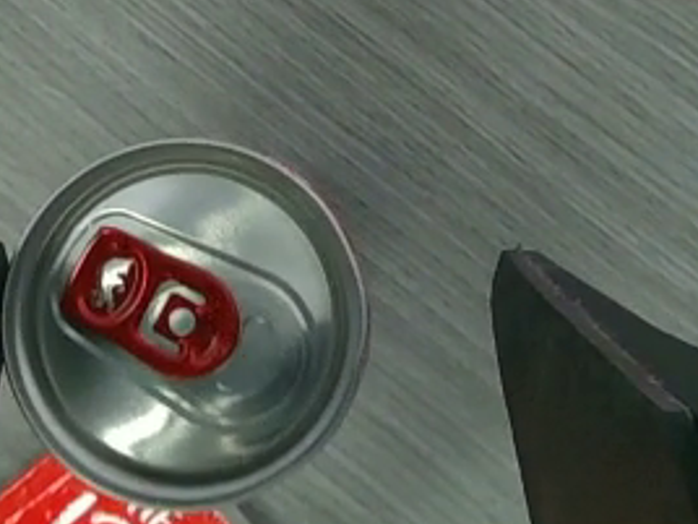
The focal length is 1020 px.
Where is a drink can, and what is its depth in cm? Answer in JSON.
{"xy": [186, 303], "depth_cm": 14.3}
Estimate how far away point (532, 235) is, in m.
0.27
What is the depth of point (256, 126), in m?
0.28
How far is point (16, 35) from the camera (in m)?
0.28
